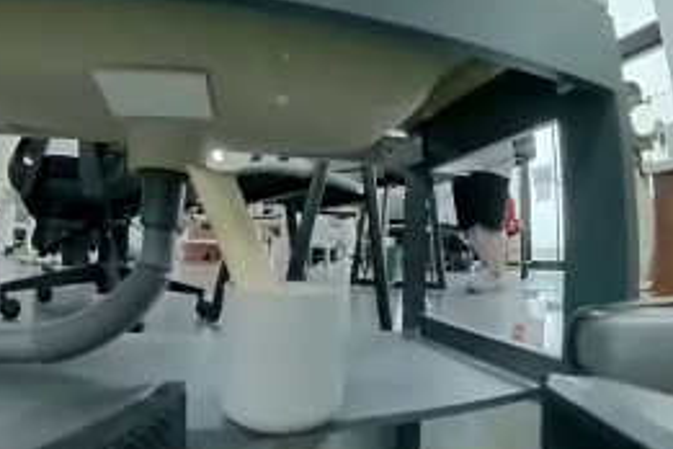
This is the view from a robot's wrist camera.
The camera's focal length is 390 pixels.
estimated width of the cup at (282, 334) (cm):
8
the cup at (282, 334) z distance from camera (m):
0.23
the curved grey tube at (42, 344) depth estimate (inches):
10
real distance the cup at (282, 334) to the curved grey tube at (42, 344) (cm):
23
